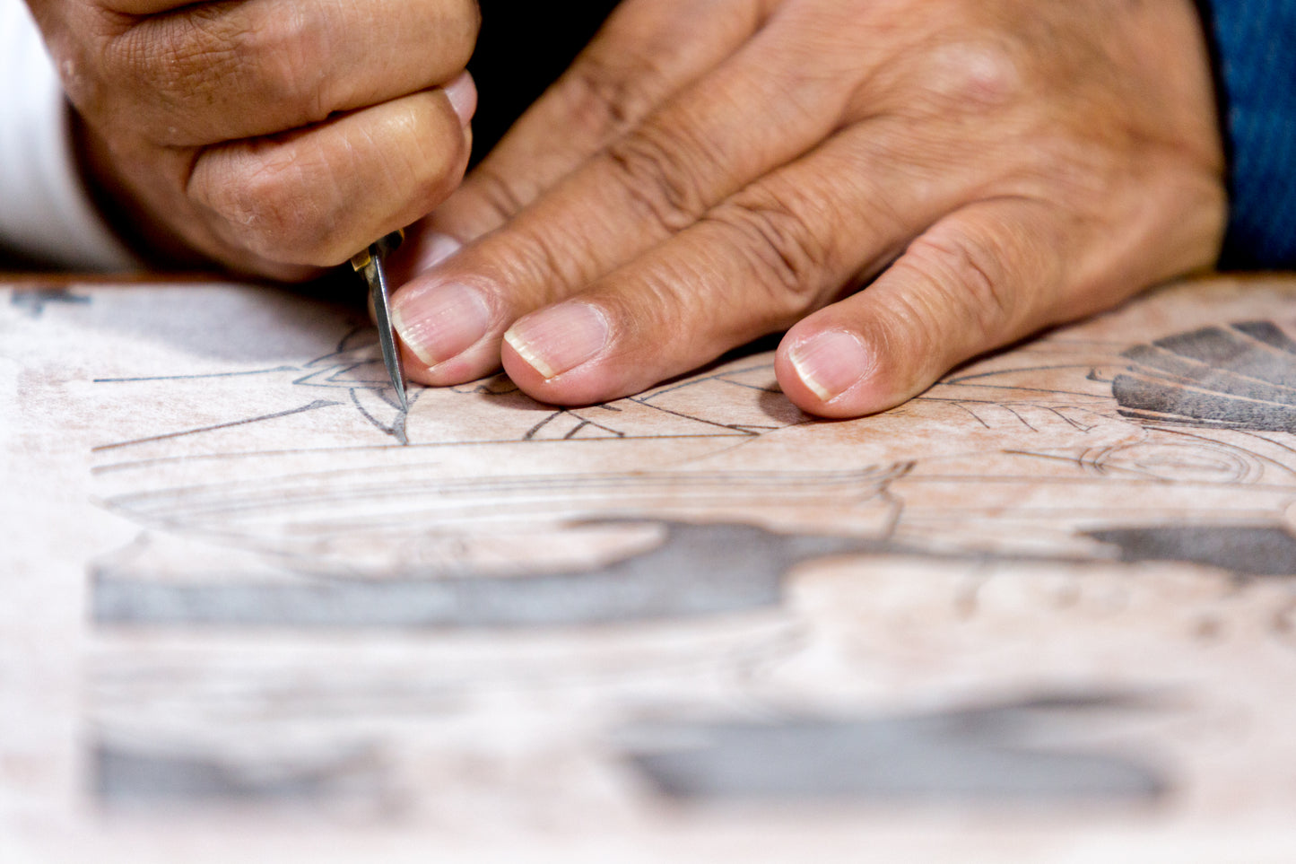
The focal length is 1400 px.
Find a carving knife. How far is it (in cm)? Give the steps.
Location: (384, 306)
Edge pixels: (373, 243), (402, 410)
Size in the image = sqrt((402 - 373)^2 + (410 - 243)^2) = 169 px
Real size: about 2.6 cm
Depth = focal length * real size / size in the image = 1400 * 2.6 / 169 = 21.5 cm
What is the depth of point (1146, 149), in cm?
26.0
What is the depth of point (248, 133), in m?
0.210
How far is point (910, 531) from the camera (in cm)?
16.9
